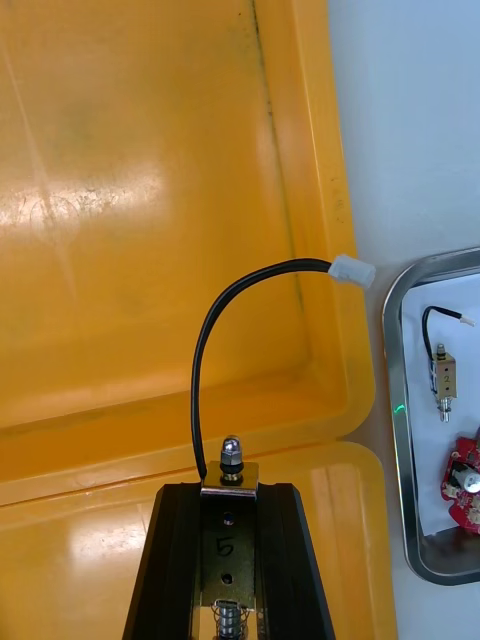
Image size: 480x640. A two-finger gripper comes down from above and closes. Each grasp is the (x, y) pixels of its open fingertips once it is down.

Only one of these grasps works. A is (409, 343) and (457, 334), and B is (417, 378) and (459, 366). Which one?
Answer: B

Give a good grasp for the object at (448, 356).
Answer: [[414, 385], [460, 374]]

